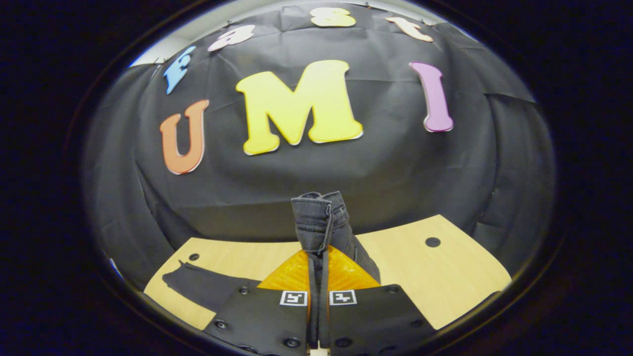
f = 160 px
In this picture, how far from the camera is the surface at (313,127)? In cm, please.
56 cm
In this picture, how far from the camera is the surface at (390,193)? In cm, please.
64 cm
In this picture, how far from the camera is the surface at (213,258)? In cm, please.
46 cm
